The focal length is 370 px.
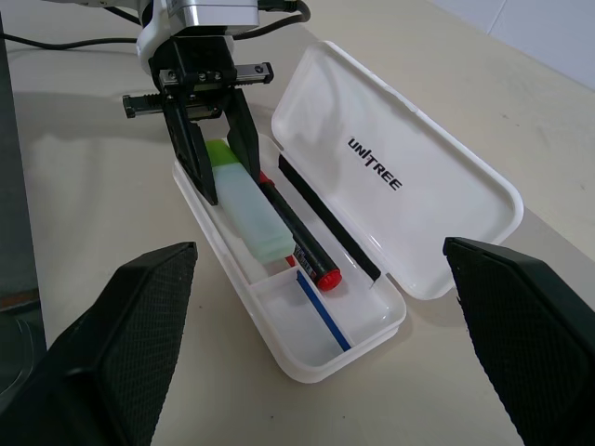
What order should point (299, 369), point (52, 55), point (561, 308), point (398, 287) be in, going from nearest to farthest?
point (561, 308)
point (299, 369)
point (398, 287)
point (52, 55)

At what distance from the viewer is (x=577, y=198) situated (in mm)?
367

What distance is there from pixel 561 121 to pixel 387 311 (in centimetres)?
42.4

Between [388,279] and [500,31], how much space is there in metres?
0.665

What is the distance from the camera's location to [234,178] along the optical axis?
0.246 meters

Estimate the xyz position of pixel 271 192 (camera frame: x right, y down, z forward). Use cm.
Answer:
(-1.6, -2.2, 27.2)

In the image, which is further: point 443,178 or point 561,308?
point 443,178

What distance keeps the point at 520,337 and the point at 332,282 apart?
6.79 inches

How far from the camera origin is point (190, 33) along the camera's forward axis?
206 mm

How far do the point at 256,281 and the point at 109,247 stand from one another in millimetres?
97

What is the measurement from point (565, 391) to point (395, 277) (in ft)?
0.628

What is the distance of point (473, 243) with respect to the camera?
0.302 ft

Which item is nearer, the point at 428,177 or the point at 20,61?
the point at 428,177

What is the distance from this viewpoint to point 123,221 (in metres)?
0.248

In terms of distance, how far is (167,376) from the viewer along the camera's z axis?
7.9 cm

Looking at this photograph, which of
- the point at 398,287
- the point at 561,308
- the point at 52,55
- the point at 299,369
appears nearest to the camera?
the point at 561,308

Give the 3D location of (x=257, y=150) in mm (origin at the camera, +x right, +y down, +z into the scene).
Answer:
(-24, -51, 260)

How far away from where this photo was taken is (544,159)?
409mm

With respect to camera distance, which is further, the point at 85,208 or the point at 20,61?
the point at 20,61

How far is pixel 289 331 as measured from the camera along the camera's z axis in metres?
0.219

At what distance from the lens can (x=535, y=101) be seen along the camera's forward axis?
50.8cm

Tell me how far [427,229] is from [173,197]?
17.7 centimetres

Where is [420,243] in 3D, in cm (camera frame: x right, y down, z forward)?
(8.2, 1.3, 23.6)
